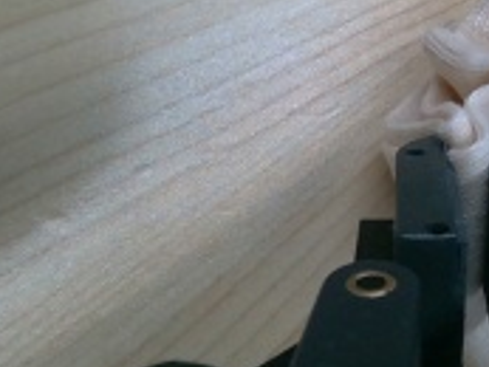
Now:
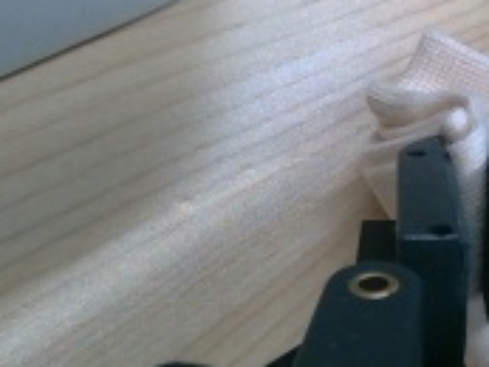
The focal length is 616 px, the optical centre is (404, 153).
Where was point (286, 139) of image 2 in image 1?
[195, 130]
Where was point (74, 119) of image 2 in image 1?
out of view
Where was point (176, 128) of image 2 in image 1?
[44, 122]
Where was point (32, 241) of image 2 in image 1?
out of view
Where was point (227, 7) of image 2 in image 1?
out of view
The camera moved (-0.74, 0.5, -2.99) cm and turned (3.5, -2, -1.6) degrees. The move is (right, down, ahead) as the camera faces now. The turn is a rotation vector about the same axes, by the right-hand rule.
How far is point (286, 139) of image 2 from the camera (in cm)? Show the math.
Same point in image 1: (195, 130)
Lens distortion: small
Without the rotation = (195, 130) rotated by (-3.5, 2, 1.6) degrees = (219, 162)
Disparity in x = 219 - 286 = -67 px
Pixels from centre = 219 - 404 = -185 px
Depth = (focal length * move right - pixels from centre * move ahead) / disparity = (616 * (-0.74) - (-185) * (-2.99)) / (-67) = (-455.84 - 553.15) / (-67) = -1008.99 / (-67) = 15.1 cm
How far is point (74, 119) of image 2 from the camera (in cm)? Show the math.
Same point in image 1: out of view, so can't triangulate
Depth by eye ~ 13.0 cm
